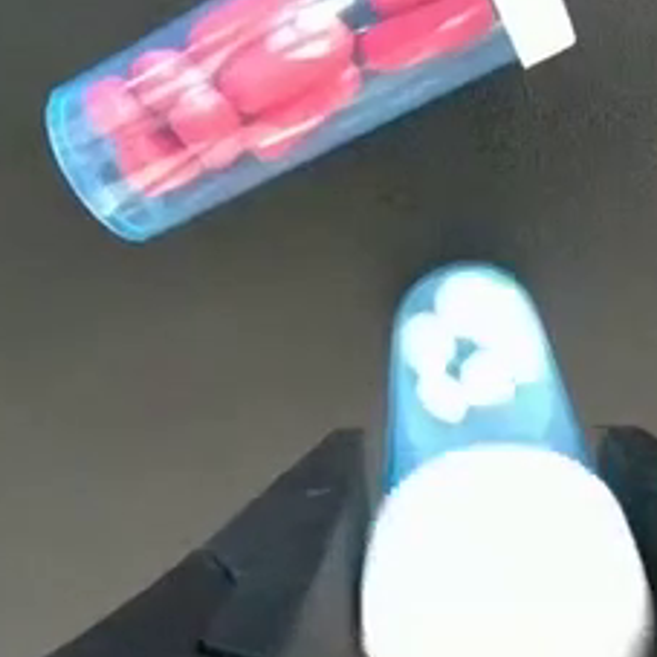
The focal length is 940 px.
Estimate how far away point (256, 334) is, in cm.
14.6
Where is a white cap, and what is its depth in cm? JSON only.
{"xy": [502, 586], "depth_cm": 8.5}
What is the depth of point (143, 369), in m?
0.148
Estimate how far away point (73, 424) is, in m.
0.151
